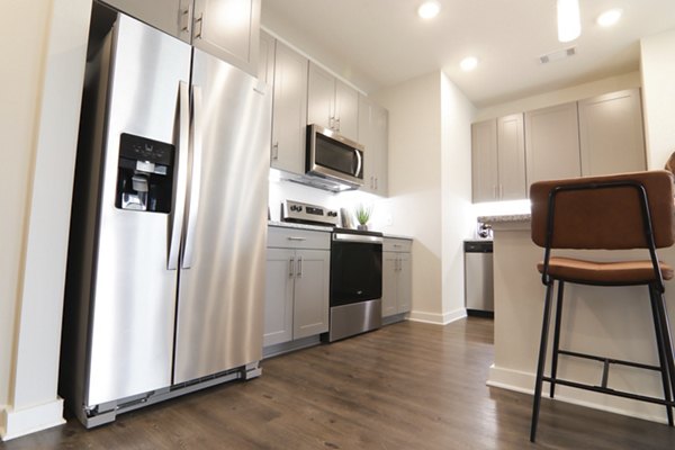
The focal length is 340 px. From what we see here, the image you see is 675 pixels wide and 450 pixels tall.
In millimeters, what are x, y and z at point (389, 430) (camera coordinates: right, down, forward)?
(218, 855, 1406)

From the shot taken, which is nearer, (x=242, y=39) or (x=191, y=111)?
(x=191, y=111)

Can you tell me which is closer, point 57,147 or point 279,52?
point 57,147

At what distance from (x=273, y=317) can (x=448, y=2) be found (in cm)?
289

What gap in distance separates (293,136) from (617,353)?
259 cm

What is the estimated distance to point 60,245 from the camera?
1398 mm

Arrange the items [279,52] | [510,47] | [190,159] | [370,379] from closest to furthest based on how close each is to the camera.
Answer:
[190,159]
[370,379]
[279,52]
[510,47]

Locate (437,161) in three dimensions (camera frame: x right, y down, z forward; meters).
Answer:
(1.13, -0.72, 3.84)

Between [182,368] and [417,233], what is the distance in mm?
2908

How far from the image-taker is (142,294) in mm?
1490

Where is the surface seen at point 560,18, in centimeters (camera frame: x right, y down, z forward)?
(136, -126, 206)

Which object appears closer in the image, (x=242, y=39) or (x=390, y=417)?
(x=390, y=417)

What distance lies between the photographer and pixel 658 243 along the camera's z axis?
3.96 ft

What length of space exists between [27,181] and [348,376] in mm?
1831

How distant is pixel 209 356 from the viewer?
172 centimetres

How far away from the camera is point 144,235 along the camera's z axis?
1.50m

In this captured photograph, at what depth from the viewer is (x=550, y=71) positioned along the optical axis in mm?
3920

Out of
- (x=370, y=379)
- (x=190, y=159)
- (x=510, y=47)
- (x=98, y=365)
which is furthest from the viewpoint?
(x=510, y=47)

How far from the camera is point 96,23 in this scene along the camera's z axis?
168cm

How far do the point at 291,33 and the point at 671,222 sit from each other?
3.23 m

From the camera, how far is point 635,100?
3674mm

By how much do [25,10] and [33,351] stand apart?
1412 mm

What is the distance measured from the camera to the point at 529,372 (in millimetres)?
1820
